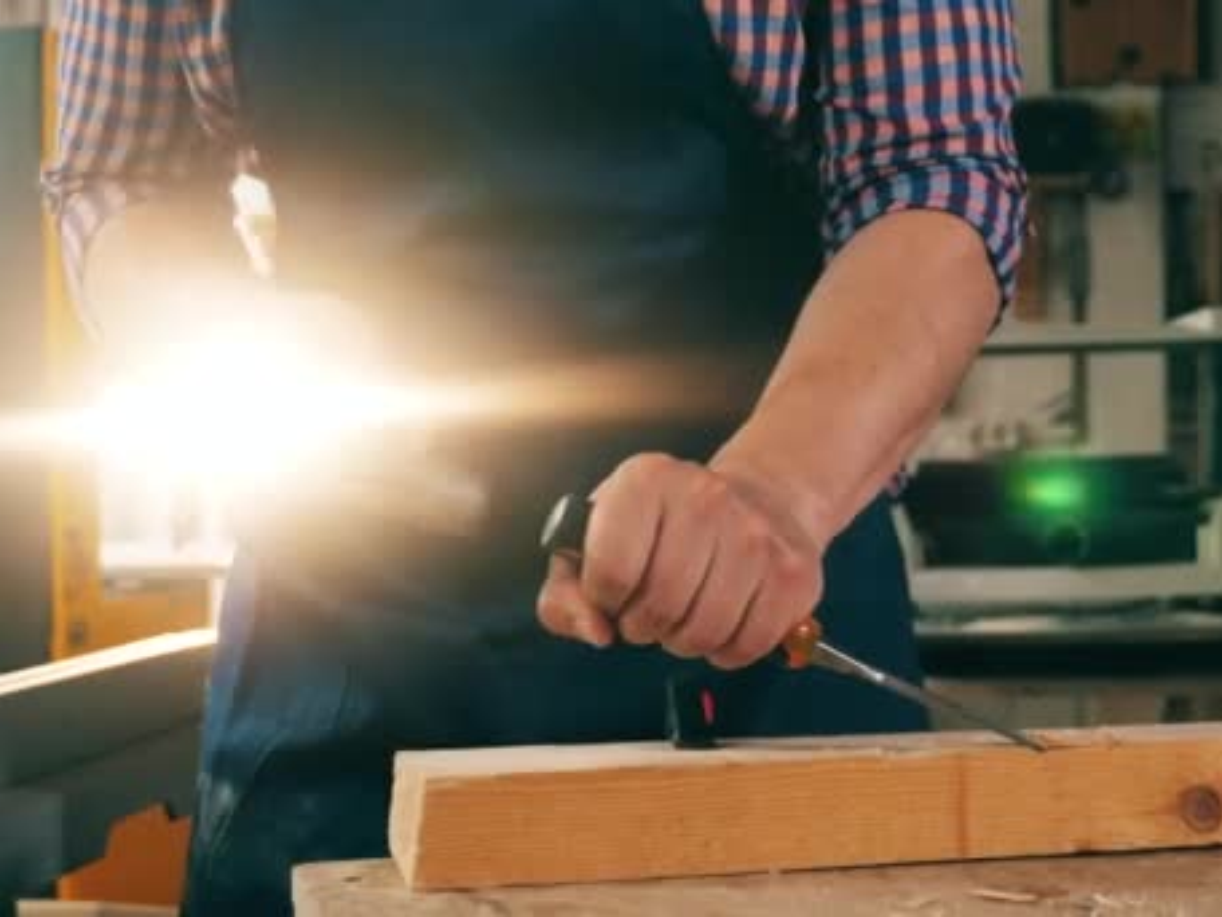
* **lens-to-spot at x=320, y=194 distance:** 4 feet
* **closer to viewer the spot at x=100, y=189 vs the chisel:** the chisel
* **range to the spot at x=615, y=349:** 4 feet
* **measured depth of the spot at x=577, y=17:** 4 feet
